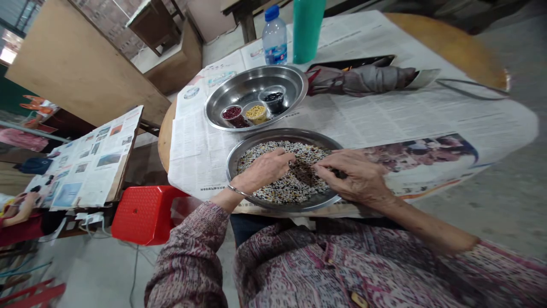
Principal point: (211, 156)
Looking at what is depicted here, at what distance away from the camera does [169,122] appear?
64.9cm

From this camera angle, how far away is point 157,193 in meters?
0.613

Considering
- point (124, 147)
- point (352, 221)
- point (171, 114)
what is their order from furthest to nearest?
point (124, 147) > point (171, 114) > point (352, 221)

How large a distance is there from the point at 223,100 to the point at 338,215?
19.53 inches

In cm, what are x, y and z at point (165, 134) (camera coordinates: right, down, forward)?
(-21.1, -13.5, 62.6)

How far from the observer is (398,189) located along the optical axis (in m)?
0.247

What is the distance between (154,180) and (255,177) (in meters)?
1.238

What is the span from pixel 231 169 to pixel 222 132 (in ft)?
0.590

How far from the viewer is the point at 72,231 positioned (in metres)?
1.487

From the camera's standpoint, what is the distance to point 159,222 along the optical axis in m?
0.557

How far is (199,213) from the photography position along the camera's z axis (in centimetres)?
25.8

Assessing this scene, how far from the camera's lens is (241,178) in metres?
0.279

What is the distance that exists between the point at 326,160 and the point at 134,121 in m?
1.109

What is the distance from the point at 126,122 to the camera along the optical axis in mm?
1054

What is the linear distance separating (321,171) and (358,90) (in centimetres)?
27.4

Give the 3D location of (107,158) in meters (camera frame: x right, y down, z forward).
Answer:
(-0.719, 0.012, 0.952)

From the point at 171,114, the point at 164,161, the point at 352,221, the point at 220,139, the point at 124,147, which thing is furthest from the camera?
the point at 124,147

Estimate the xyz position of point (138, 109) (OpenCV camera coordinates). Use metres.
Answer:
(-0.548, -0.474, 1.031)

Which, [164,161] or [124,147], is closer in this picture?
[164,161]

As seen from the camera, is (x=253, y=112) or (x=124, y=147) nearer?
(x=253, y=112)

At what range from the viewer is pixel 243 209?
1.107ft

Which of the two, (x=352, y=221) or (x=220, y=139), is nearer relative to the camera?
(x=352, y=221)

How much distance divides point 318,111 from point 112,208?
3.998 ft
